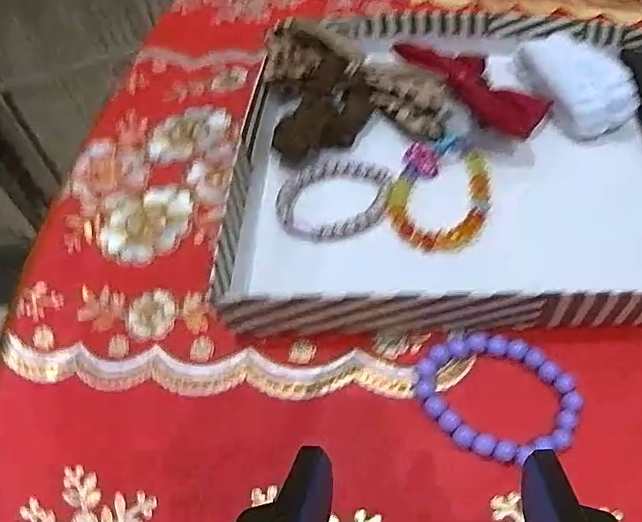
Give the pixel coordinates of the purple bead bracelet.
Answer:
(500, 397)

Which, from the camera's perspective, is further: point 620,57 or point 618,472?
point 620,57

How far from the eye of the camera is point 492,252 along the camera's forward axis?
270 millimetres

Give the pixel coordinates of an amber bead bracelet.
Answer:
(442,200)

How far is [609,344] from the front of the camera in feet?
0.76

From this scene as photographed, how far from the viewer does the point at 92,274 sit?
30.7 centimetres

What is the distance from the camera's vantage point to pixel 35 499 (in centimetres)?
23.5

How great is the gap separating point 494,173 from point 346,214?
89 mm

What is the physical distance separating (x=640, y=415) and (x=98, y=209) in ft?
1.09

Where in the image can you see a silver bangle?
(335, 198)

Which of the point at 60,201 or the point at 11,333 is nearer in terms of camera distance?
the point at 11,333

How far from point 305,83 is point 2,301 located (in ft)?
4.70

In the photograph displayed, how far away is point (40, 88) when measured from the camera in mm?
986

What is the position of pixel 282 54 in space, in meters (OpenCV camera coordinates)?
(-0.030, -0.136, 0.342)

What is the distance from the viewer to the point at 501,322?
0.778ft

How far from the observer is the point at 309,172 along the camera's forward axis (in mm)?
311

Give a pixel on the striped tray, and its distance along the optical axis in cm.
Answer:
[520, 311], 22.6 cm

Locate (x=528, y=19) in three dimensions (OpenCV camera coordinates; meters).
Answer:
(0.136, -0.174, 0.337)

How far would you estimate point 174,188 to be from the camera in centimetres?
33.7

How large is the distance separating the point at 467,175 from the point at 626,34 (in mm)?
181

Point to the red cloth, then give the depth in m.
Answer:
(79, 430), 0.254 m

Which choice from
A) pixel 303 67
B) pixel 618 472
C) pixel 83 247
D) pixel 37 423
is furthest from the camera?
pixel 303 67
